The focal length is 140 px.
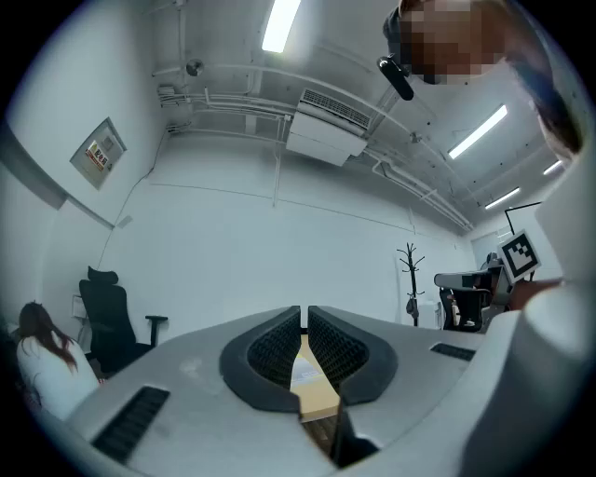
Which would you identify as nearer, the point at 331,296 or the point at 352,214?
the point at 331,296

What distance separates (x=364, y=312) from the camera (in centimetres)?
141.6

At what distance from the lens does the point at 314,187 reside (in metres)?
1.814

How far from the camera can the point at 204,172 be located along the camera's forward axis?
142.6cm

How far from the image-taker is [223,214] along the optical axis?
4.390 ft

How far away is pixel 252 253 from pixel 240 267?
17.4 centimetres

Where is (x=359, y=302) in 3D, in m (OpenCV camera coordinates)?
(0.679, 0.740, 1.443)

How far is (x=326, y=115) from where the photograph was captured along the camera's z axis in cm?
128.7

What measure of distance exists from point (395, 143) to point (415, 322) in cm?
292.0

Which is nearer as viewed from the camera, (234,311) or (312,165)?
(234,311)

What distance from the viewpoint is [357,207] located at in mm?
1929

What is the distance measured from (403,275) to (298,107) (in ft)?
8.521

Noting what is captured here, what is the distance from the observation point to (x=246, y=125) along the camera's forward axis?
5.195ft

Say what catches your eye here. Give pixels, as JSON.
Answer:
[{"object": "tabletop", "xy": [318, 400]}]

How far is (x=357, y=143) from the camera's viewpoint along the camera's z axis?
1518mm

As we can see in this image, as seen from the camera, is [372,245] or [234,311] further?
[372,245]

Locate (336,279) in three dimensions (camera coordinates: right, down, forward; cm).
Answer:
(39.4, 46.2, 145.6)

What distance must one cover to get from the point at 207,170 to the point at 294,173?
112.8 cm
